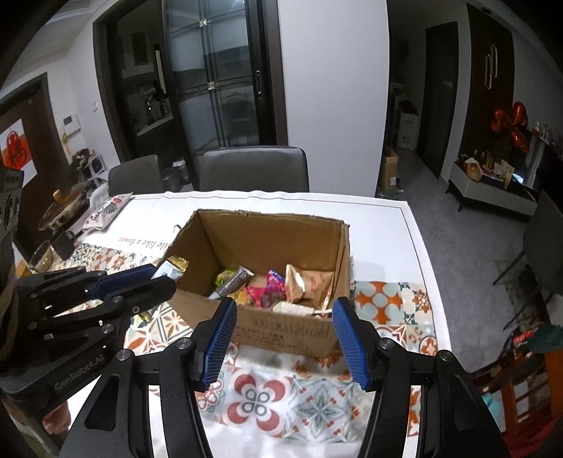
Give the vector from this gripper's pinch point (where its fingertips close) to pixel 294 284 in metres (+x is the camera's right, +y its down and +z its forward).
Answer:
(0.014, 0.030, 0.212)

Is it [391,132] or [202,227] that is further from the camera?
[391,132]

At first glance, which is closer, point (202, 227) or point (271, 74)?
point (202, 227)

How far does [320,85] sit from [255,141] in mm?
614

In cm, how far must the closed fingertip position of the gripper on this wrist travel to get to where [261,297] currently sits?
22.8

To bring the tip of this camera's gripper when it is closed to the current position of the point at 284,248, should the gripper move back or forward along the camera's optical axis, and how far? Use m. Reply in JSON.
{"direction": "forward", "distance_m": 0.214}

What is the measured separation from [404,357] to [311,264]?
0.289 meters

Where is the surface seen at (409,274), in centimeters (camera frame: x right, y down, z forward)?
(25.5, 6.5, 39.0)

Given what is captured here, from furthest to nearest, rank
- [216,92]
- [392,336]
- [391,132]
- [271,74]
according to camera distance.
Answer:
[391,132]
[216,92]
[271,74]
[392,336]

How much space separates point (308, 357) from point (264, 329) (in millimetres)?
117

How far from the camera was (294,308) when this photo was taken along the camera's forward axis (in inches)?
13.28

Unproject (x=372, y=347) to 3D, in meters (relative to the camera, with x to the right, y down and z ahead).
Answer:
(0.036, 0.044, 0.077)

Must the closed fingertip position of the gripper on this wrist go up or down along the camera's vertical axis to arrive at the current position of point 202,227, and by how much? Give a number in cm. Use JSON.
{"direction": "up", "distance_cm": 6.2}

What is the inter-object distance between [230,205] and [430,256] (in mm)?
1423

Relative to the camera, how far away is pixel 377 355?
74 millimetres

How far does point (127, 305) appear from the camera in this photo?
0.093m

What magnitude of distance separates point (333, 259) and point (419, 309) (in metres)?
0.197

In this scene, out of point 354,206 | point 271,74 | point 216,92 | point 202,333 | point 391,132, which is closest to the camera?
point 202,333

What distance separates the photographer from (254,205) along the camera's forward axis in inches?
23.45

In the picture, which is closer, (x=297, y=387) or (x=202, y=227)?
(x=297, y=387)

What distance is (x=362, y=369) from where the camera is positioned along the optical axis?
0.069 metres

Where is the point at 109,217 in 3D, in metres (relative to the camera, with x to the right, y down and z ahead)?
(-0.643, -0.091, 0.598)

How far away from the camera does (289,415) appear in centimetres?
23.4

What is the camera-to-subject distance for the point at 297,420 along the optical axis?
0.226m

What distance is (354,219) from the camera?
0.521 metres

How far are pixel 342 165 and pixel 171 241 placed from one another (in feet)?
3.763

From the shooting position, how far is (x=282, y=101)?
1073 millimetres
